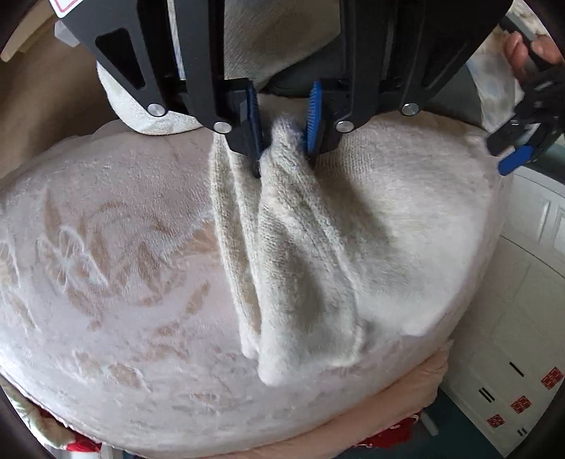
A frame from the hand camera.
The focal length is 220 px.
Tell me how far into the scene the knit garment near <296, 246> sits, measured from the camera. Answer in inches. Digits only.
4.4

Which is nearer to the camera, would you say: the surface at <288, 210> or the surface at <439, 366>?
surface at <288, 210>

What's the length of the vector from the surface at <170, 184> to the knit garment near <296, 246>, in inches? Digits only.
3.4

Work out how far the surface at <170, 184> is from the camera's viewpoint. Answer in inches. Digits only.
4.9

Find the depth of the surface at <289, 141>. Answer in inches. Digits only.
3.8

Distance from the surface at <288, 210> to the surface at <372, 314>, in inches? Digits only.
4.8

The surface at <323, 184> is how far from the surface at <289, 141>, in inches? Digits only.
1.2

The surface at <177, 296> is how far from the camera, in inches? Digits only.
6.1

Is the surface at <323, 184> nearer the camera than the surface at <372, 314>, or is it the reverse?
surface at <323, 184>

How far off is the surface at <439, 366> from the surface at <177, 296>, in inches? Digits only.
50.2

